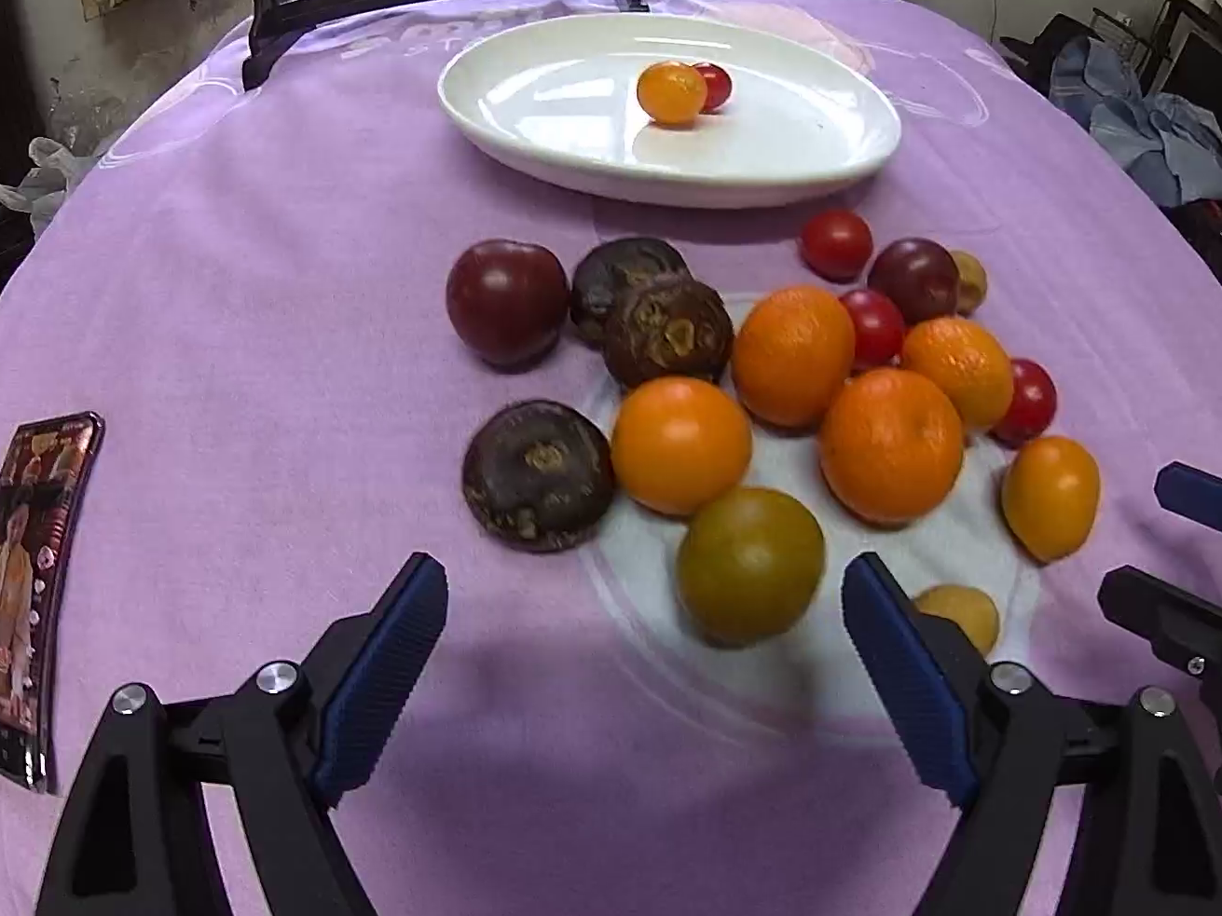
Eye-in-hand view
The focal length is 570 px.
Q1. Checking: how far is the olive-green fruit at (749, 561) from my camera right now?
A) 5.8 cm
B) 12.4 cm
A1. B

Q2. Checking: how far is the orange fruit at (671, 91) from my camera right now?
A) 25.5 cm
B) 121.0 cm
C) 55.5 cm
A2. A

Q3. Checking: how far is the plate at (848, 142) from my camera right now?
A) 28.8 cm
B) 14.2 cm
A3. A

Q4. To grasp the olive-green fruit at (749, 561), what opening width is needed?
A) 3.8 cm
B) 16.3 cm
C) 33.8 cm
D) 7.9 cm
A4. A

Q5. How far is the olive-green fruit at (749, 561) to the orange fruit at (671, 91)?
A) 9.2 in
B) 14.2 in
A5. A

